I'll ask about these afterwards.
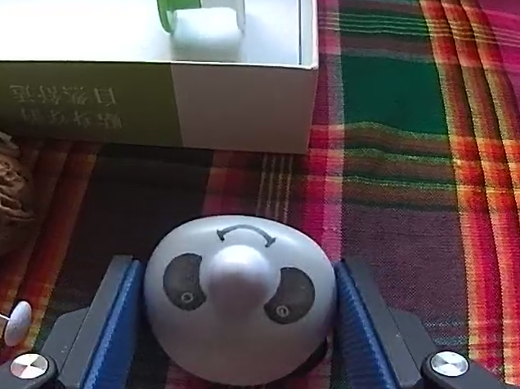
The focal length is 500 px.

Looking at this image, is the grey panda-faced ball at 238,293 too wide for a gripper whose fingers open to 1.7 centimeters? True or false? true
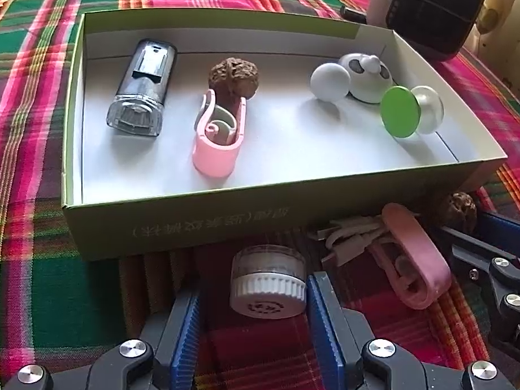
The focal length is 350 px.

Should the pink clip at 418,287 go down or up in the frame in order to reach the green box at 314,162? up
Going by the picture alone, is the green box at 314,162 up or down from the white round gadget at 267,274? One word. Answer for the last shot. up
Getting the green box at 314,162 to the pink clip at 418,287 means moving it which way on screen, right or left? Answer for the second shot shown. right
